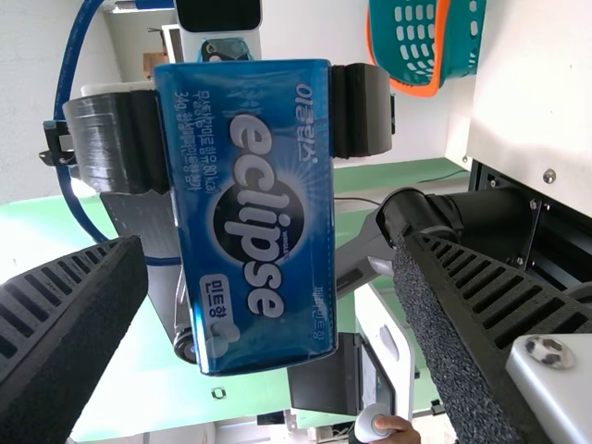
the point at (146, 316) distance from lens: 137.1 cm.
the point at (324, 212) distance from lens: 8.9 cm.
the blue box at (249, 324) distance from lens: 9.3 cm.
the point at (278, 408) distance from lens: 170.2 cm.
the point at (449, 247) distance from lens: 10.3 cm.
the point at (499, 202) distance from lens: 41.5 cm.
